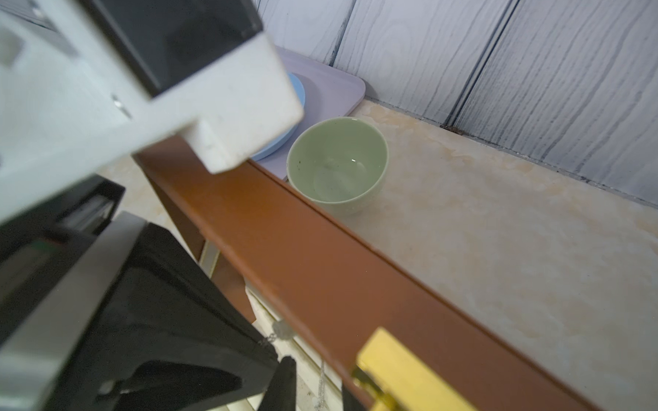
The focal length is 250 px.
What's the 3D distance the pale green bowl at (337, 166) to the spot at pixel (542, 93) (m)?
0.229 m or so.

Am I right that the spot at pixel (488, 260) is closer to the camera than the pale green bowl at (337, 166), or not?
Yep

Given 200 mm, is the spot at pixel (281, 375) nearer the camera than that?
Yep

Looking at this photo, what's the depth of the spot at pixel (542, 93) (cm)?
Approximately 28.1 cm.

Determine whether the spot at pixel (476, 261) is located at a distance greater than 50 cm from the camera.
Nope

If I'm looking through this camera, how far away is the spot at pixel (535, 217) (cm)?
Somewhere near 26.7 cm.

